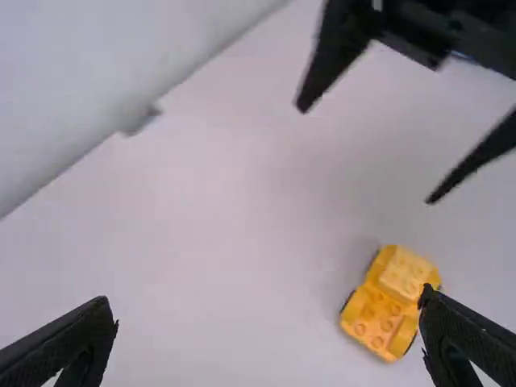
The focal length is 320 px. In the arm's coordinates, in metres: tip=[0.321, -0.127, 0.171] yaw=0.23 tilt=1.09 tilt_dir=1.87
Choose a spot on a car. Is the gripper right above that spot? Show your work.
Car: at (380, 312)
Spot straight below the gripper: (303, 384)
Offset right in the picture ≈ 0.071 m
Offset up in the picture ≈ 0.050 m
Picture right, in the arm's axes = (cos(yaw), sin(yaw)) = (cos(0.23), sin(0.23)) = (0.974, 0.228)
Picture up, in the arm's axes = (-sin(yaw), cos(yaw)) = (-0.228, 0.974)
Move = offset right × picture right + offset up × picture up = 0.071 × (0.974, 0.228) + 0.050 × (-0.228, 0.974) = (0.058, 0.065) m
Goal = tip + move = (0.321, -0.127) + (0.058, 0.065) = (0.379, -0.062) m
Length of the move = √(0.058² + 0.065²) = 0.087 m
Lined up (within 0.02 m)? 0.087 ≥ 0.02, so no
